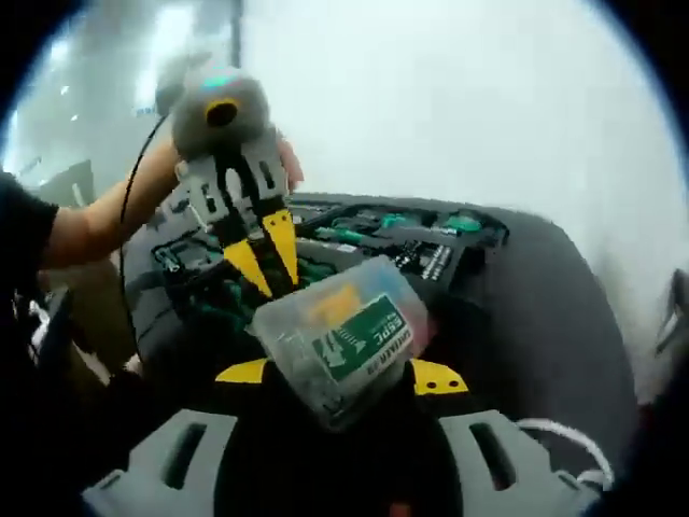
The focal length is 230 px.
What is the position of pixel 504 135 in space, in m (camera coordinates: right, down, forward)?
(0.408, -0.309, 0.404)

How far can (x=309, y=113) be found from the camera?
715 millimetres

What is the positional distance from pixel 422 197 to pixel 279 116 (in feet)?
2.21

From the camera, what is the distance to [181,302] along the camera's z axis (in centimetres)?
19.9

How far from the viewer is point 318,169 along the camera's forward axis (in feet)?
2.64

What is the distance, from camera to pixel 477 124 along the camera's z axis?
0.44 m

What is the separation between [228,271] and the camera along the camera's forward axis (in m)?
0.25

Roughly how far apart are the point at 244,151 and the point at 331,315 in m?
0.14

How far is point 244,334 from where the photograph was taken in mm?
157

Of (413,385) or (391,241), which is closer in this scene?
(413,385)

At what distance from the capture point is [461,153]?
50.0 centimetres

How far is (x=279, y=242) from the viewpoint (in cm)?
16.3

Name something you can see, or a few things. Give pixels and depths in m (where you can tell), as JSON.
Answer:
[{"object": "open toolbox", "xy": [436, 261], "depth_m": 0.228}, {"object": "clear plastic parts box", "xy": [342, 336]}]

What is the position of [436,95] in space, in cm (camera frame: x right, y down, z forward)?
(25.2, -43.6, 45.8)

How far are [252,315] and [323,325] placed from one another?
92 mm

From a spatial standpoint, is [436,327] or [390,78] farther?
[390,78]

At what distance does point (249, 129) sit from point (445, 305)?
0.658ft

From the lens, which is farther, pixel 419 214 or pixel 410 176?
pixel 410 176
